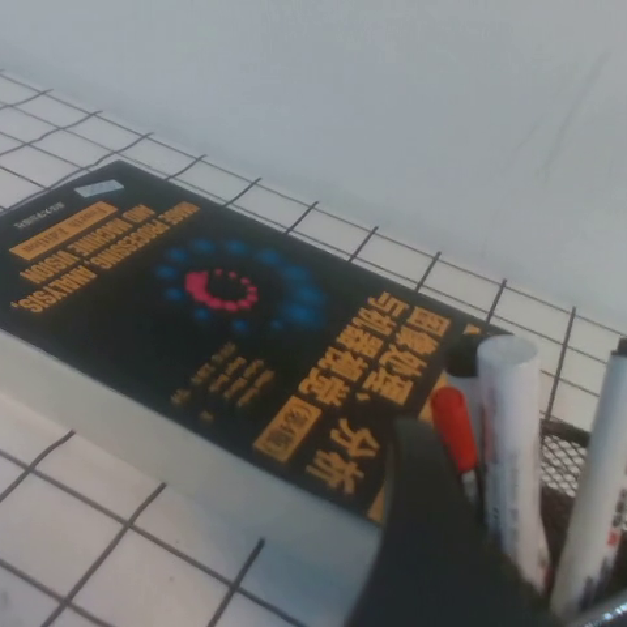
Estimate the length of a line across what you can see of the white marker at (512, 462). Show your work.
True span ≈ 1.5 cm
Edges: (485, 464), (539, 462)
Span in pixels = √((539 − 485)² + (464 − 462)²) = 54 px
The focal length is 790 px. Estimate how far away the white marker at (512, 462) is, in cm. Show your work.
Distance from the camera = focal length × true span ÷ span in pixels = 790 × 1.5 ÷ 54 = 21.9 cm
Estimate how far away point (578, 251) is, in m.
0.522
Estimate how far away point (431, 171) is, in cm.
54.3
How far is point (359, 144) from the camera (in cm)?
55.6
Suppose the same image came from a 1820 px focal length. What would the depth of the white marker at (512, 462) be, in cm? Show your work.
Distance from the camera = focal length × true span ÷ span in pixels = 1820 × 1.5 ÷ 54 = 50.6 cm
